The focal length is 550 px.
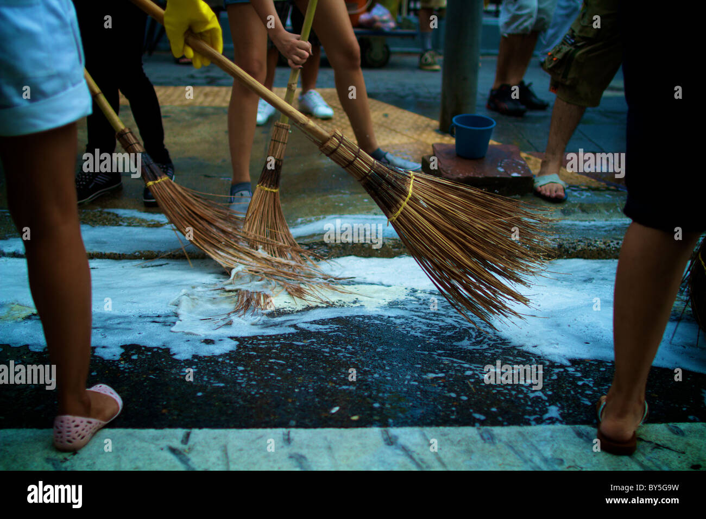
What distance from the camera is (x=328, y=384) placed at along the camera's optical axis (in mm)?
1524

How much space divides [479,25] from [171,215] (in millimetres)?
2222

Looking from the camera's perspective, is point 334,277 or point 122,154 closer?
point 334,277

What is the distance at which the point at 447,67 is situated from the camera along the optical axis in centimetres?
335

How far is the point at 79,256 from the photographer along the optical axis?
1169 millimetres

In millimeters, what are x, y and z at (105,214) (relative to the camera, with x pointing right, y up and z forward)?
(-1174, 215, 2611)

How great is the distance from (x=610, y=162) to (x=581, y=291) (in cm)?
152

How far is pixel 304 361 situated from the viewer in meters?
1.62

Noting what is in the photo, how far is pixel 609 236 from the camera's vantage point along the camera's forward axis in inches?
94.9

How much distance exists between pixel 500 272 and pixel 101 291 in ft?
4.59

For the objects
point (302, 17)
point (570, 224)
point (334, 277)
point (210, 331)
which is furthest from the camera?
point (302, 17)

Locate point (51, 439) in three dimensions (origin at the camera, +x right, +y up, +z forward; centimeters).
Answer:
(-72, -43, 132)

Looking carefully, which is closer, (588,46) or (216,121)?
(588,46)

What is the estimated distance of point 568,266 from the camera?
7.43 ft

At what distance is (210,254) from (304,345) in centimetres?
62

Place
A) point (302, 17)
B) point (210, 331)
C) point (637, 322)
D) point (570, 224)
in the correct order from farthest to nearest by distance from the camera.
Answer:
point (302, 17), point (570, 224), point (210, 331), point (637, 322)

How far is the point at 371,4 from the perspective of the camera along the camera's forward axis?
5.74 meters

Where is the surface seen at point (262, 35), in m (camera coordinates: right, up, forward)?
(-0.39, 0.95, 2.34)

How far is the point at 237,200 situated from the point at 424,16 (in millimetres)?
3906

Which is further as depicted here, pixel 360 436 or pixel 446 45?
pixel 446 45

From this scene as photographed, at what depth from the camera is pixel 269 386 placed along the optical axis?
59.6 inches

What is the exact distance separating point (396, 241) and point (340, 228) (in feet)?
0.88

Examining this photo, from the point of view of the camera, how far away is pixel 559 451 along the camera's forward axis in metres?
1.32
